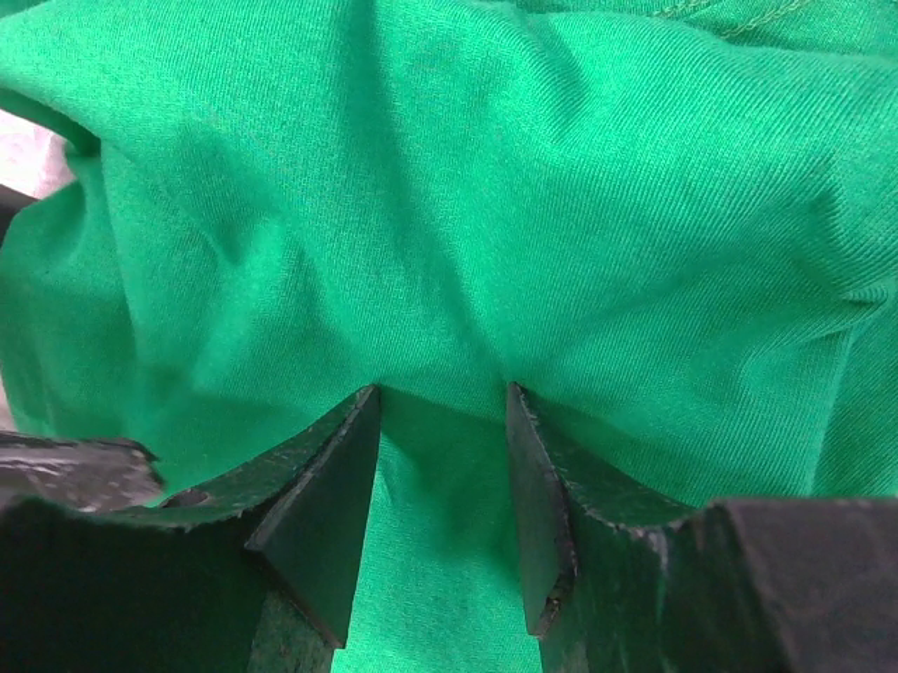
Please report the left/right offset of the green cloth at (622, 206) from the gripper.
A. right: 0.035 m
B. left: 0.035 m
A. right: 0.035 m
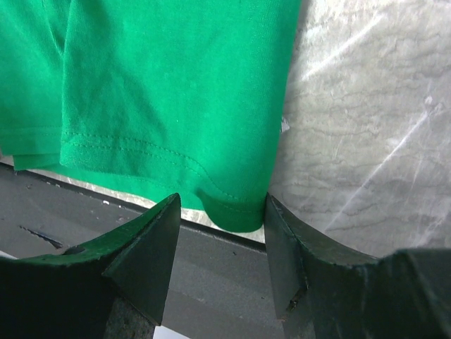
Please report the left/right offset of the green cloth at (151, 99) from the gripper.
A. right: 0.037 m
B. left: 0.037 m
B. left: 0.037 m
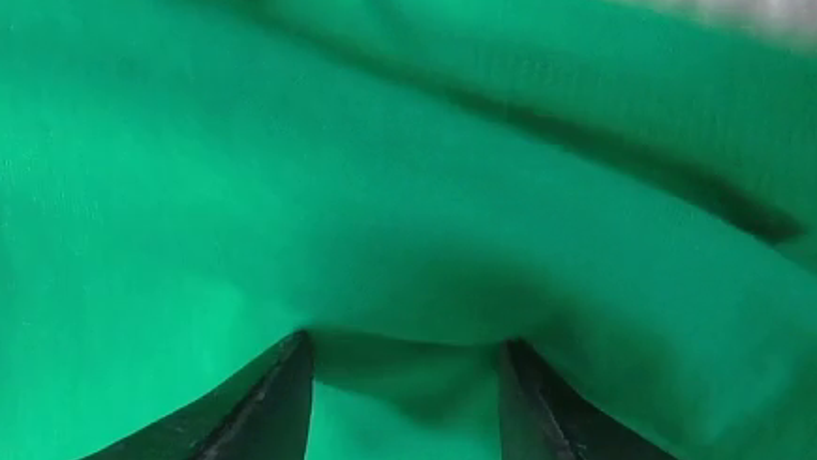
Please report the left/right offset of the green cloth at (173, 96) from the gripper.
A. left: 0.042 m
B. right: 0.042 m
A. left: 0.042 m
